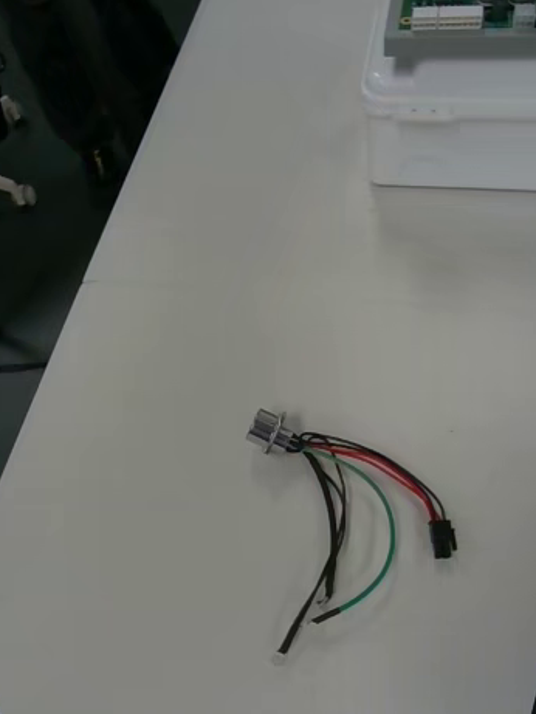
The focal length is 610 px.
**what is distance of the small black plug seen at (445,542) to the camera
In centimeters, please. No need to be exact. Just the number.**
40

**What's the z-distance of the round metal socket seen at (267,431) from the camera? In centimeters, please. No need to be exact. Just the number.**
45

**Depth estimate for the point at (288,620), please. In centimeters, please. No need to be exact. Just the number.**
40

**Say the depth of the point at (271,175). In centimeters, please. No need to be exact. Just the number.**
64

**How much deeper does the point at (28,155) sit in the image than the point at (450,259)? In centimeters, please. No need to be exact. Just the number.**
130

